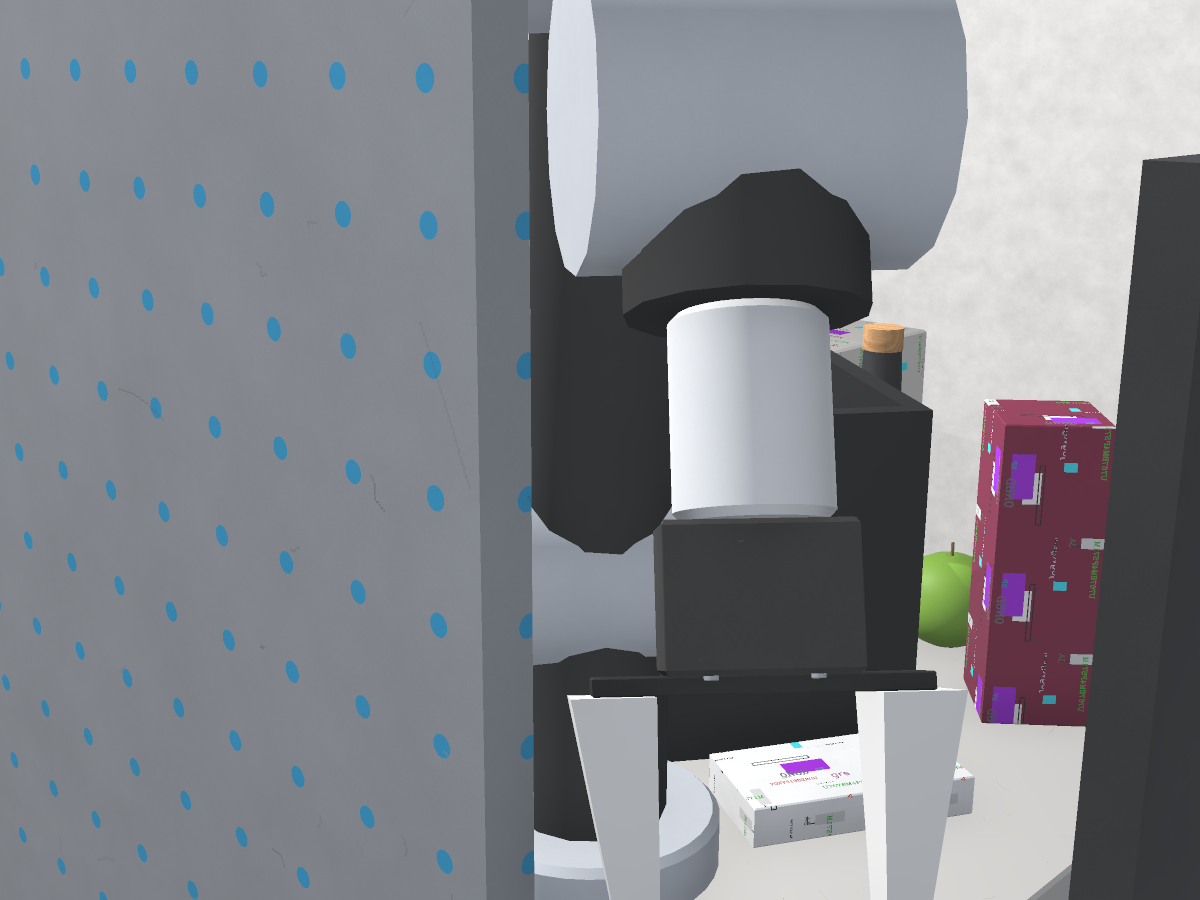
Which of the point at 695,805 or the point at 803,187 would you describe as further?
the point at 695,805

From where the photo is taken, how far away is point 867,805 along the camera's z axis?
474 millimetres

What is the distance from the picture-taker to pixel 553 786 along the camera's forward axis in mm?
750

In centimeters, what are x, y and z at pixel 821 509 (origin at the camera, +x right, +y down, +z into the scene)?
(7.0, 1.9, 45.9)

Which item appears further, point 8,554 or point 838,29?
point 8,554

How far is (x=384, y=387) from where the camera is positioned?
1.416 feet

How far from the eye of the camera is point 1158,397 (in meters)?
0.41

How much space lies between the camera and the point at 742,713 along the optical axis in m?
0.91

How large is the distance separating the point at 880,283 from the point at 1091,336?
20.49 inches

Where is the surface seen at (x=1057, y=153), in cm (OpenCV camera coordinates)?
(104.2, -67.5, 332.6)

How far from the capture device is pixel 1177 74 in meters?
3.16

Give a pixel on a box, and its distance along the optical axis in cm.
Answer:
(1037, 560), 93.6 cm

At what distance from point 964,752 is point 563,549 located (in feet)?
1.20

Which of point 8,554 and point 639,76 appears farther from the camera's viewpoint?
point 8,554

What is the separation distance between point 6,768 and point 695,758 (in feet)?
1.34

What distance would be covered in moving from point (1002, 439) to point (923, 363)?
1.80 metres

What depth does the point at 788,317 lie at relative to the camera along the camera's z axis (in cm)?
45.9

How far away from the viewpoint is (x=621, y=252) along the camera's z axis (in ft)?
1.52
